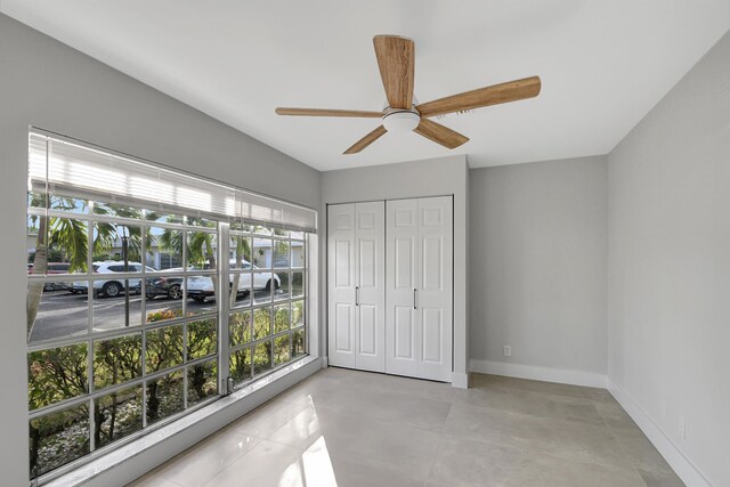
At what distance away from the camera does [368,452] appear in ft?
7.98

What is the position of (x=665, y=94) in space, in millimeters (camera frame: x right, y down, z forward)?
(2138, -1063, 2318)

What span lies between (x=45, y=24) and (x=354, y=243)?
3.19 metres

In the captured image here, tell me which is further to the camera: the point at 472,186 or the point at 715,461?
the point at 472,186

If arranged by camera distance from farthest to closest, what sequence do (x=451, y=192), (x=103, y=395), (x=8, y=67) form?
(x=451, y=192) > (x=103, y=395) > (x=8, y=67)

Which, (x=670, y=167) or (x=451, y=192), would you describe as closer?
(x=670, y=167)

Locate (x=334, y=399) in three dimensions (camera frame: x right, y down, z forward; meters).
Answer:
(-0.31, 1.59, 3.32)

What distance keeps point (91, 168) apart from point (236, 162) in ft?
3.86

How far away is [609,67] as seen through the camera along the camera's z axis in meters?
1.99

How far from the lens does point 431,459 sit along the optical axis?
235cm

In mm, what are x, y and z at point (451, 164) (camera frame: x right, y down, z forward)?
(991, -905, 3750)

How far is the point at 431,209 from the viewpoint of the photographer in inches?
153

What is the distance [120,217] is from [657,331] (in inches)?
157

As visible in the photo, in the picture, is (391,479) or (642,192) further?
(642,192)

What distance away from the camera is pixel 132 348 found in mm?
2277

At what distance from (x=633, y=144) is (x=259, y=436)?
411 centimetres

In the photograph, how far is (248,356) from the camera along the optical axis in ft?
10.8

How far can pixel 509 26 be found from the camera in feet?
5.35

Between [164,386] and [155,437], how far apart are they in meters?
0.35

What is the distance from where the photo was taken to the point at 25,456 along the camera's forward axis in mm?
1616

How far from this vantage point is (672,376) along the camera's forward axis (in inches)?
90.2

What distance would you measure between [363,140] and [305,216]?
195 centimetres

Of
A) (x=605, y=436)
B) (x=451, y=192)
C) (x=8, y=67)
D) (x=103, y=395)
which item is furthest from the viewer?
(x=451, y=192)
